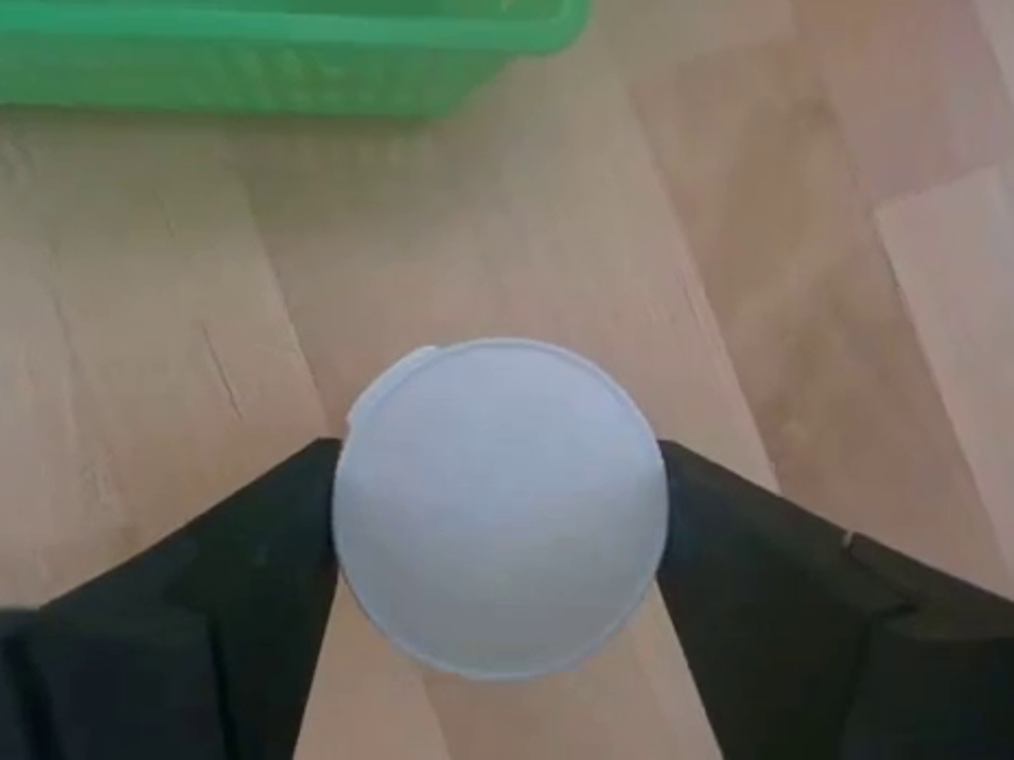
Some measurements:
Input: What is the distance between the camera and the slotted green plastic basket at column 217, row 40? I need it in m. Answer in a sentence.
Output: From where the picture was taken, the slotted green plastic basket at column 217, row 40 is about 0.106 m away.
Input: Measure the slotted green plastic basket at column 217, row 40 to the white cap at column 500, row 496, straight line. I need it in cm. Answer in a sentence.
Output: The direct distance between the slotted green plastic basket at column 217, row 40 and the white cap at column 500, row 496 works out to 7.8 cm.
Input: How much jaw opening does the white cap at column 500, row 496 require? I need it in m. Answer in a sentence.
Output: The white cap at column 500, row 496 measures 0.043 m across.
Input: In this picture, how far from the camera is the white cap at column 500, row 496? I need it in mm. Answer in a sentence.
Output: The camera is separated from the white cap at column 500, row 496 by 91 mm.
